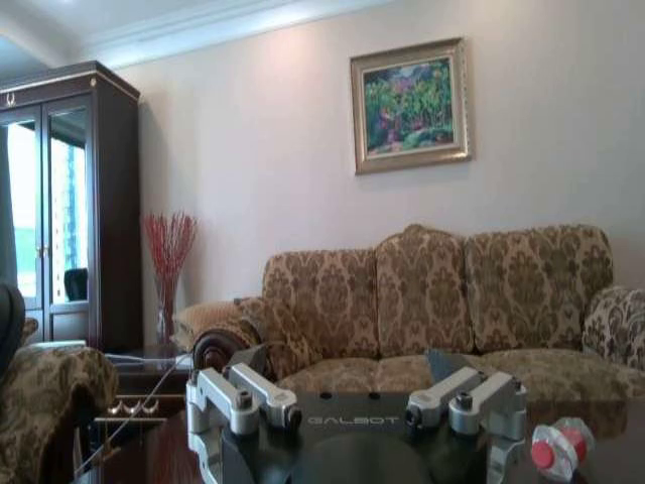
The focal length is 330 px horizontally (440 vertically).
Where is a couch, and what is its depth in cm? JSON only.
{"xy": [527, 303], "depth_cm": 174.6}
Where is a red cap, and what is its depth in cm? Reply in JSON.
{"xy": [542, 456], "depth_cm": 53.1}
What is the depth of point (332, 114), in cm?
239.2
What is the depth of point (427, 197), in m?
2.246
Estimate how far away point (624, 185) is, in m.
1.992
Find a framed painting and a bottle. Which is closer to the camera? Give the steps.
Framed painting: pixel (408, 91), depth ≈ 228.5 cm
Bottle: pixel (562, 444), depth ≈ 54.8 cm
Comparison: 54.8 < 228.5
Answer: bottle
